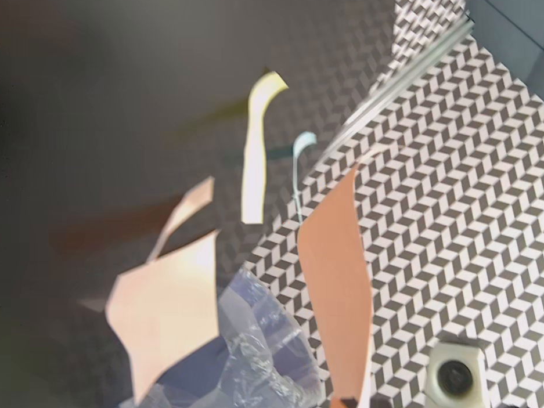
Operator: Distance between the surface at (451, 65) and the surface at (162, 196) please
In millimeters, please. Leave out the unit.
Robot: 759
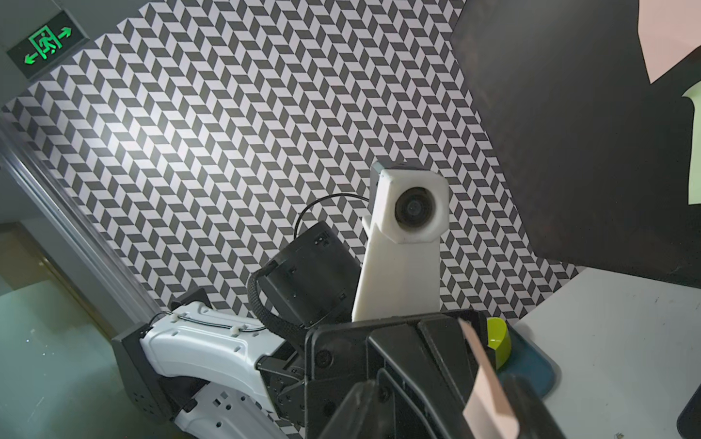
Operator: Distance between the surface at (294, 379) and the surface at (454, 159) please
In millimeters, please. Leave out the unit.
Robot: 529
